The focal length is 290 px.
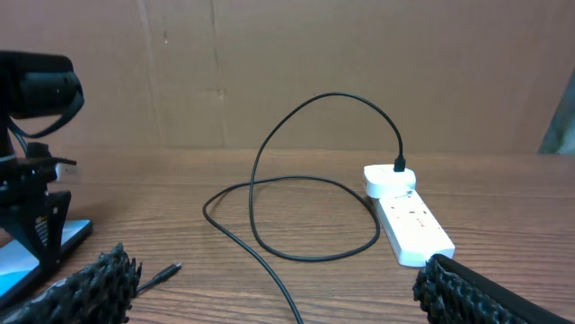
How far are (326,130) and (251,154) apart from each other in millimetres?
165

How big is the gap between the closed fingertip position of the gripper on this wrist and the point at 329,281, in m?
0.243

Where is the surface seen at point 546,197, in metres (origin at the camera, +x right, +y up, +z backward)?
(0.403, -0.056, -0.444)

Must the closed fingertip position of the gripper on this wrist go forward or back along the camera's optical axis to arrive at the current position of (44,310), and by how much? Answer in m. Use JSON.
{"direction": "back", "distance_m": 0.036}

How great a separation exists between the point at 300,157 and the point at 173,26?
347mm

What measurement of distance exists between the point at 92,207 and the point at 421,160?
0.581 metres

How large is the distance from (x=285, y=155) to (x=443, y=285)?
0.520 m

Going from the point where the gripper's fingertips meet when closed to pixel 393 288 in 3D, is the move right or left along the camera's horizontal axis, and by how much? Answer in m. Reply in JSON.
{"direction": "right", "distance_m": 0.114}

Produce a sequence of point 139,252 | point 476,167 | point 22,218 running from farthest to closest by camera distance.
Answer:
point 476,167 > point 139,252 > point 22,218

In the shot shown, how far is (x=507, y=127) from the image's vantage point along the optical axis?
0.569m

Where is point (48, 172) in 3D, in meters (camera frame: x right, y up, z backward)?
(-0.249, -0.012, -0.303)

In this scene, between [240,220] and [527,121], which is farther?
[527,121]

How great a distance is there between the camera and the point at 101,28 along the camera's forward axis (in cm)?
55.9

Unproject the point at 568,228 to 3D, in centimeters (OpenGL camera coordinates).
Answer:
(37.3, -8.9, -38.1)

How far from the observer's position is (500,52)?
51.3 centimetres

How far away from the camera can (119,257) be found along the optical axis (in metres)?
0.085

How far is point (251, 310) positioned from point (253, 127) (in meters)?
0.400

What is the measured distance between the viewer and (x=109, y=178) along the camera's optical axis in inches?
20.76

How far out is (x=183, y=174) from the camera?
0.538 meters

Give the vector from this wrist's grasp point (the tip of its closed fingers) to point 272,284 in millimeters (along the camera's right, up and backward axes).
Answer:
(-13, -98, -216)

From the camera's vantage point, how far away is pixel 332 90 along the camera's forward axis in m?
0.571

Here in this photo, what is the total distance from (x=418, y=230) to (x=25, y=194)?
16.52 inches

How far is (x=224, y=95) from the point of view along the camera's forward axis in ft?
1.950

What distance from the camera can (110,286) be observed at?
0.257 ft

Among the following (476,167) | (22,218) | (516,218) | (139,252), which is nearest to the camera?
(22,218)

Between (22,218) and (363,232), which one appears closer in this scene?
(22,218)

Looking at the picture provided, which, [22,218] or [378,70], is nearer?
[22,218]
